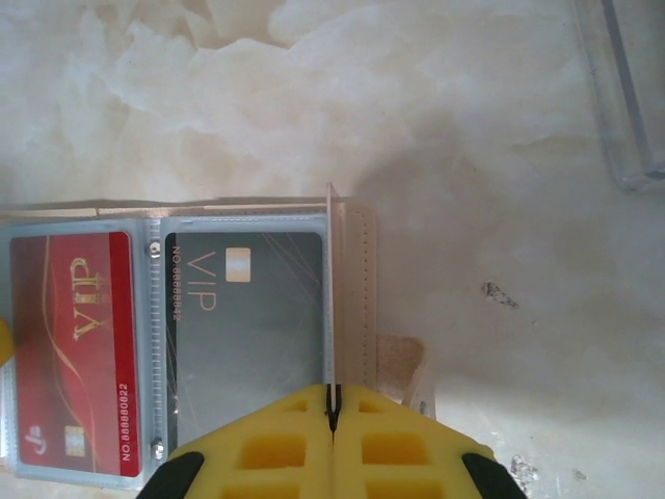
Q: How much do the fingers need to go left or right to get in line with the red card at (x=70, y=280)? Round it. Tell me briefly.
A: For the red card at (x=70, y=280): 10 centimetres left.
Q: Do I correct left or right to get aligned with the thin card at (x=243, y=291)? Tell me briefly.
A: left
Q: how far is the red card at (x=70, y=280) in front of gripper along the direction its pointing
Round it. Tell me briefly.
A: About 6 centimetres along the axis.
